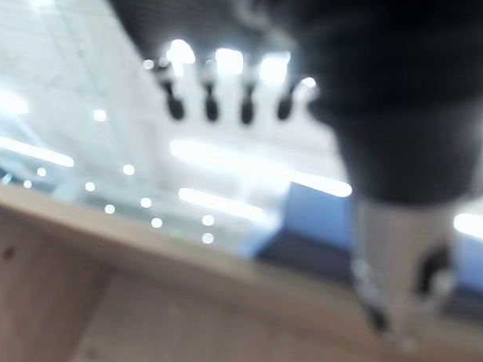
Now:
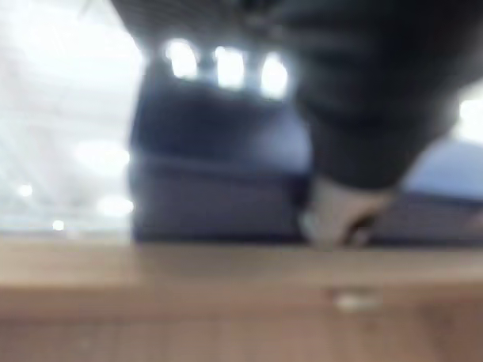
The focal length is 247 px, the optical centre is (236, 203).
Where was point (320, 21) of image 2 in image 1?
on the gripper
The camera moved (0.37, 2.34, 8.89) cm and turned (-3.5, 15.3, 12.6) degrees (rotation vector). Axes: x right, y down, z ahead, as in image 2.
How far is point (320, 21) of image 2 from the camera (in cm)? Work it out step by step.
In image 1: it moves with the camera, so can't triangulate
Estimated depth ≈ 6.6 cm
